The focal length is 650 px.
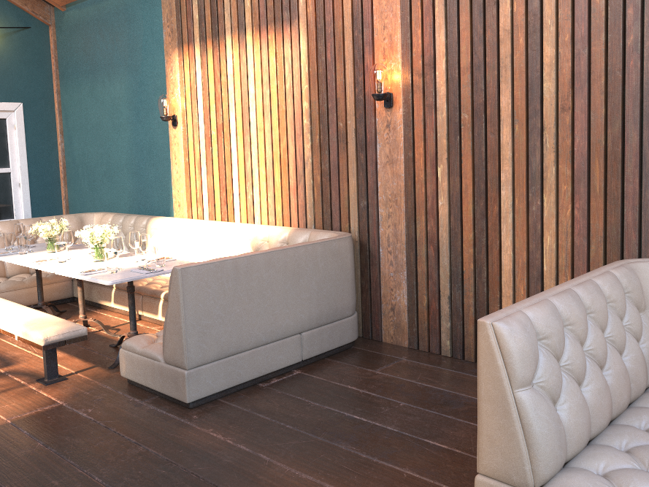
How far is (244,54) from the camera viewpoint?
18.7 feet

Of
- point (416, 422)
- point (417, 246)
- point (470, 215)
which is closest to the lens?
point (416, 422)

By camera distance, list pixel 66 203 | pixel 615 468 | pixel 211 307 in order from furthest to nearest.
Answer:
pixel 66 203 > pixel 211 307 > pixel 615 468

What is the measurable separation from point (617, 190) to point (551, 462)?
1.92 m

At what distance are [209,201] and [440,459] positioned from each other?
387cm

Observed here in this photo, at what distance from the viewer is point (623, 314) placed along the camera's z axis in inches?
122

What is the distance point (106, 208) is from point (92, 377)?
12.4 feet

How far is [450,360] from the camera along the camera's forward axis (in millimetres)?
4574

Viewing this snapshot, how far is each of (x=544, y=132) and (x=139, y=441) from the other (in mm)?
2932

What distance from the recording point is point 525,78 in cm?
397

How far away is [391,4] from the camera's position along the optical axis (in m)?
4.58

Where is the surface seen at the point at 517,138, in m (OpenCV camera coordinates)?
(1.22, -0.67, 4.05)

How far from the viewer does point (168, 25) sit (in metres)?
6.45

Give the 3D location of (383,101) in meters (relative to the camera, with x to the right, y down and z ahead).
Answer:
(0.44, -1.06, 4.74)

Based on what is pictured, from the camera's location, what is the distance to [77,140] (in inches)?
321

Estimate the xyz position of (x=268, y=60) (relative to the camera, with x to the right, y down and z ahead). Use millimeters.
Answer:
(-486, -1578, 5516)

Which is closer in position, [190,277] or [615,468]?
[615,468]

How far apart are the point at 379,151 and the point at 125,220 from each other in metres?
3.45

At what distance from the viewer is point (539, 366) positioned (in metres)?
2.46

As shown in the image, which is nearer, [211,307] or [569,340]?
[569,340]

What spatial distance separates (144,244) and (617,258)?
322cm

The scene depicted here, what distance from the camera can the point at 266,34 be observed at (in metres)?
5.48

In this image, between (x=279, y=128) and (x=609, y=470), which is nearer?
(x=609, y=470)
